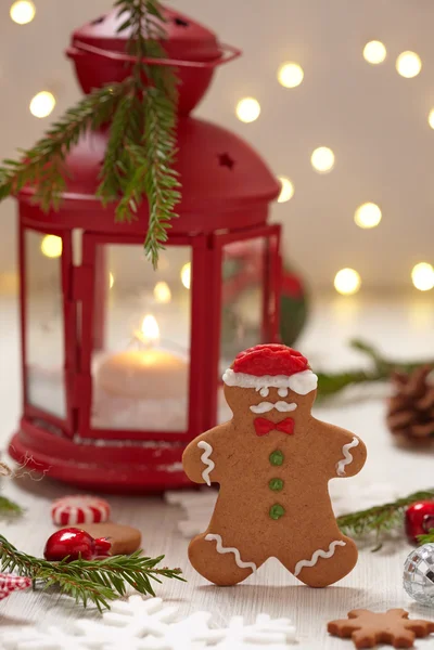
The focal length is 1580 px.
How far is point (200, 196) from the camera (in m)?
0.708
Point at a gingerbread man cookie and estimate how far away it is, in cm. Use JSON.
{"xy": [273, 475], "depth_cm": 62.7}
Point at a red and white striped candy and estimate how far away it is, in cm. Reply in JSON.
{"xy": [79, 510], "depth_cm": 70.0}
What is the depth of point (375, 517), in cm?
68.9
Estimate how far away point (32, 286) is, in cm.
76.1
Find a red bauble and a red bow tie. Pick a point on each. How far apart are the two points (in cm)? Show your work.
Red bauble: at (75, 546), depth ≈ 63.7 cm
Red bow tie: at (273, 426), depth ≈ 62.4 cm
Offset across the image ≈ 9.4 cm
Depth offset = 63.7 - 62.4 = 1.3 cm
Straight-line distance = √(offset across the image² + depth offset²) = √(9.4² + 1.3²) = 9.5 cm
